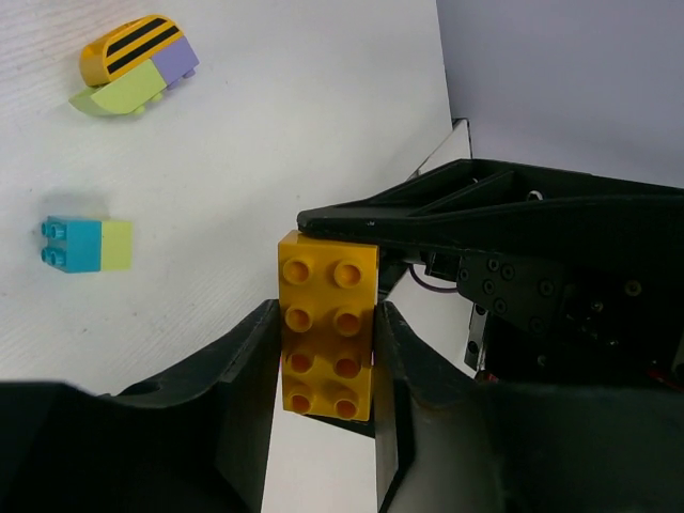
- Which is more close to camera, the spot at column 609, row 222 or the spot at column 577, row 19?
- Closer: the spot at column 609, row 222
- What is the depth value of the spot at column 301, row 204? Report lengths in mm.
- The camera is 434 mm from the spot at column 301, row 204.
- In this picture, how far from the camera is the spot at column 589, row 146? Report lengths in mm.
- Its depth is about 631 mm.
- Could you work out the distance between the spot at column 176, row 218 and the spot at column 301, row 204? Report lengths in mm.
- About 143 mm apart.
